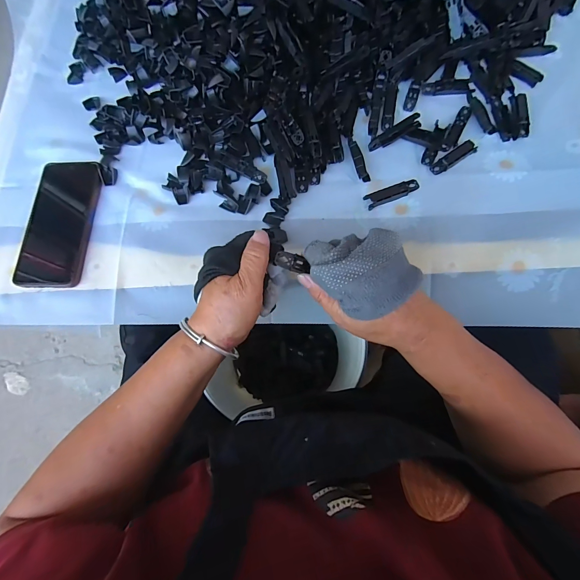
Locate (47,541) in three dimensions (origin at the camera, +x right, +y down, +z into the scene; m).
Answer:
(-0.151, 0.156, 0.204)

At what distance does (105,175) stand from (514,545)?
524 millimetres

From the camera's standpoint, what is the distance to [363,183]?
0.387 meters

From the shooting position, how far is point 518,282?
13.80 inches

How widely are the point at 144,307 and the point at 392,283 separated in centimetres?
27.7

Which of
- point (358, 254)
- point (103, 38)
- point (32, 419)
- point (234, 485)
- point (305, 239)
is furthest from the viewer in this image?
point (32, 419)

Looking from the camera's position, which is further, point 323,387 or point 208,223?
point 323,387

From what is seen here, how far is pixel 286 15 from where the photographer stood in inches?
15.96

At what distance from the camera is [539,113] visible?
1.263 feet

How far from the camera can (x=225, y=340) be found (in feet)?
0.889

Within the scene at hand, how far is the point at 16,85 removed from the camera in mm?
456

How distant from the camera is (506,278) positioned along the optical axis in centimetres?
35.0

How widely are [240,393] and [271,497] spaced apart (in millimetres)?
505

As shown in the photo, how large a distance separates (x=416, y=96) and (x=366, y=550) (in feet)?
1.542

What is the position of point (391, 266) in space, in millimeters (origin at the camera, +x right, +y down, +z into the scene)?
(85, -20, 267)

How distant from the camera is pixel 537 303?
13.75 inches

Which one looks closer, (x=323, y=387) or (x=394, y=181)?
(x=394, y=181)

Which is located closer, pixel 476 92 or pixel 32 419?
pixel 476 92

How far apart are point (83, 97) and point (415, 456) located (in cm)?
59.8

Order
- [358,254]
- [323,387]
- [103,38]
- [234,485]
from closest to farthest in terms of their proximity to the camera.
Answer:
[234,485]
[358,254]
[103,38]
[323,387]

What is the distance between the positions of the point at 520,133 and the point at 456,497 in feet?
1.322

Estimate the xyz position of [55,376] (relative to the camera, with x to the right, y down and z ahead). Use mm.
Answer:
(-601, 219, 828)

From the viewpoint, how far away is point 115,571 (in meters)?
0.174
